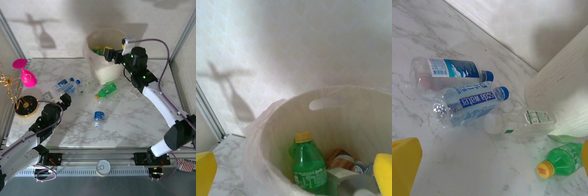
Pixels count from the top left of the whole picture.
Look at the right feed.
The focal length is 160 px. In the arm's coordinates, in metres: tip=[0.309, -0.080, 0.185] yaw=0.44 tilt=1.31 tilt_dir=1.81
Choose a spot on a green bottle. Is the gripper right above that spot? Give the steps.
Green bottle: at (561, 163)
Going straight down, the gripper lands at: (419, 192)
Error right in the picture ≈ 0.240 m
Error up in the picture ≈ 0.076 m
Picture right, in the arm's axes = (cos(yaw), sin(yaw)) = (cos(0.44), sin(0.44)) = (0.905, 0.426)
Picture up, in the arm's axes = (-sin(yaw), cos(yaw)) = (-0.426, 0.905)
Move = error right × picture right + error up × picture up = 0.240 × (0.905, 0.426) + 0.076 × (-0.426, 0.905) = (0.185, 0.171) m
New position = tip + move = (0.309, -0.080) + (0.185, 0.171) = (0.494, 0.091) m
Length of the move = √(0.185² + 0.171²) = 0.252 m
Lined up (within 0.02 m)? 0.252 ≥ 0.02, so no
